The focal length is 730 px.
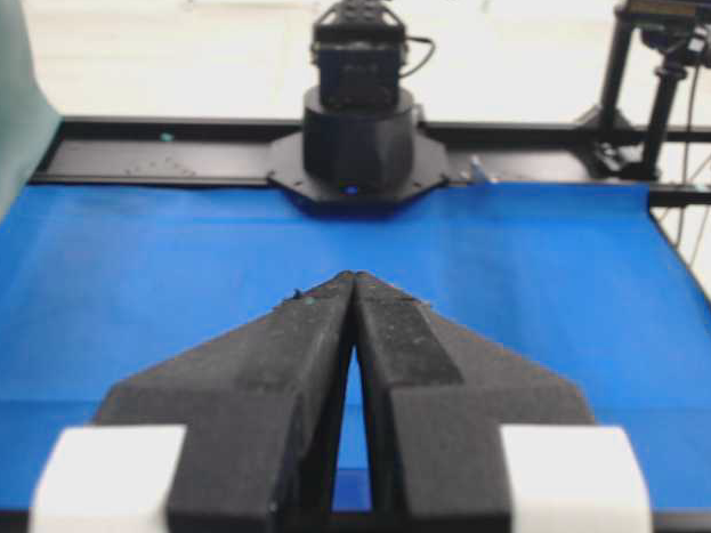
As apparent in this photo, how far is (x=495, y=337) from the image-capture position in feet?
1.81

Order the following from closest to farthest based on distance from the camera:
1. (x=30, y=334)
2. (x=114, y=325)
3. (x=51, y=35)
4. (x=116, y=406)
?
1. (x=116, y=406)
2. (x=114, y=325)
3. (x=30, y=334)
4. (x=51, y=35)

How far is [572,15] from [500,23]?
335 millimetres

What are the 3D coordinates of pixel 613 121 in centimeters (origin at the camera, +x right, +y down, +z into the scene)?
(30.1, -16.9, 85.0)

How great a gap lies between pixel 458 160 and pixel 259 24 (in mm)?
2700

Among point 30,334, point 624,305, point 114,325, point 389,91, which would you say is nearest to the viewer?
point 114,325

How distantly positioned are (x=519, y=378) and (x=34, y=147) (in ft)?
2.66

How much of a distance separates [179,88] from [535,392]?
260.5cm

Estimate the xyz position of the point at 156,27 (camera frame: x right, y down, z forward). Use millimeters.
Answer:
(-874, -1050, 3175)

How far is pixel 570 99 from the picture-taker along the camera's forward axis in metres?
2.39

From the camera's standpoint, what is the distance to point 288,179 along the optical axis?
0.72 m

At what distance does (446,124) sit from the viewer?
0.85m

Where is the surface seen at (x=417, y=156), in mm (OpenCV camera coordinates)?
(65, -115, 763)

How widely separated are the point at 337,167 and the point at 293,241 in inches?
3.67

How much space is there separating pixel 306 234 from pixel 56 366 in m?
0.57

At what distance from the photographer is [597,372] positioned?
0.11 m

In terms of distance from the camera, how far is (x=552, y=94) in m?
2.43

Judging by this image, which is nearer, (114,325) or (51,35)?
(114,325)

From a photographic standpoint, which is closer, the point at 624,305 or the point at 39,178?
the point at 624,305

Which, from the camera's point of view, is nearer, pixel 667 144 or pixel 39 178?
pixel 39 178

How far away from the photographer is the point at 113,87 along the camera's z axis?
8.234ft

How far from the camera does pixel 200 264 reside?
628 millimetres

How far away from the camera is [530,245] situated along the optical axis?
26.24 inches
